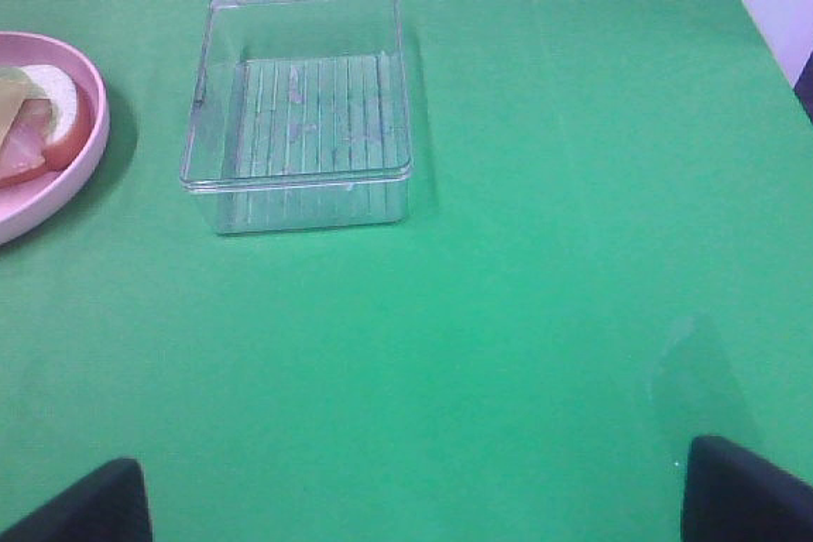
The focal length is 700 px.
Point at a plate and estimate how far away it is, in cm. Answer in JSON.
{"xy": [40, 191], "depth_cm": 45.0}
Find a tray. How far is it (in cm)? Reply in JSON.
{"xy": [299, 196], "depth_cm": 41.2}
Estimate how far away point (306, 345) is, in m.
0.39
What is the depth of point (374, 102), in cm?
49.9
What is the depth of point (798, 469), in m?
0.34
